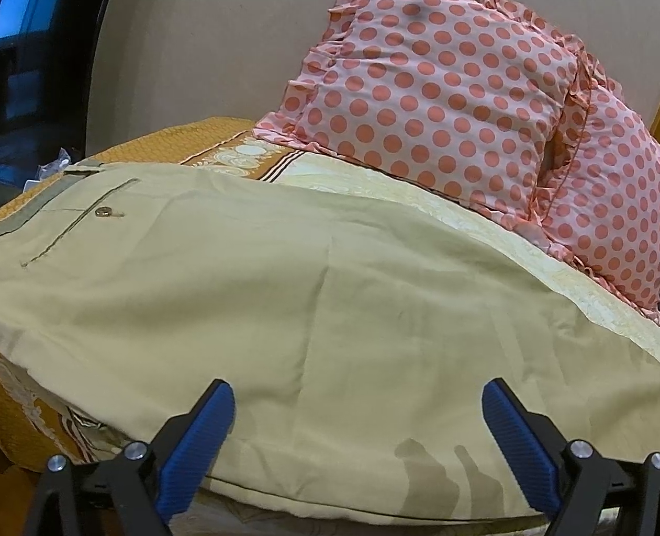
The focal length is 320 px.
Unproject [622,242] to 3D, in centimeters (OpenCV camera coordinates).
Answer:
(55.4, -6.6, 42.5)

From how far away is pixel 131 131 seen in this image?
65.9 cm

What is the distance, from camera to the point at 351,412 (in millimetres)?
126

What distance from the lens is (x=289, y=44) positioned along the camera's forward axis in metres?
0.529

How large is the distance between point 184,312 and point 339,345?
0.075 m

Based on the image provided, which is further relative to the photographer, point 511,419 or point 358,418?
point 358,418

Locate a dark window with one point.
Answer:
[4, 86]

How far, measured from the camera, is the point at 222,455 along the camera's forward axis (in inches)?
3.44

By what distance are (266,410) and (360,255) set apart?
125 mm

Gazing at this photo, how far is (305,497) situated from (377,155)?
0.476 metres

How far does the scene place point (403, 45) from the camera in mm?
423

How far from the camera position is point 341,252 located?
0.204m

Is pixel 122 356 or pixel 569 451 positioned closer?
pixel 569 451

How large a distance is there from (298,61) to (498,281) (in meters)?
0.555

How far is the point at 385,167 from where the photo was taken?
19.16 inches

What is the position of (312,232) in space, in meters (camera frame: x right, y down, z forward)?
(-0.012, -0.024, 0.220)

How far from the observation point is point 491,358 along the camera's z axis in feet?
0.617

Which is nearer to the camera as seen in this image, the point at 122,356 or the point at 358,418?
the point at 122,356
